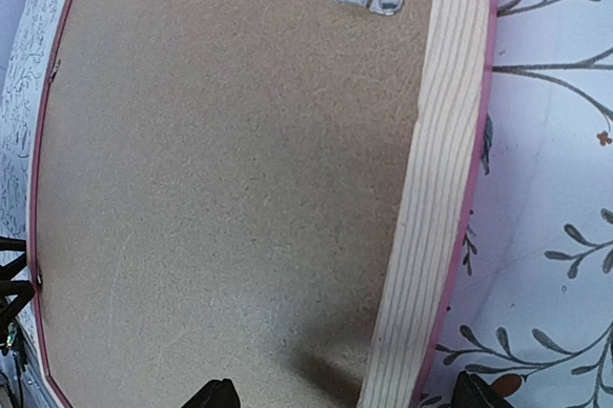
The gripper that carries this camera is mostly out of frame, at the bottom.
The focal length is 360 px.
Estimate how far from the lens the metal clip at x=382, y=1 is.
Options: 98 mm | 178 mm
98 mm
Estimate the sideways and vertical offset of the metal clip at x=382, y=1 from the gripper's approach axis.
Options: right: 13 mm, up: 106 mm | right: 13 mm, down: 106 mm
right: 13 mm, up: 106 mm
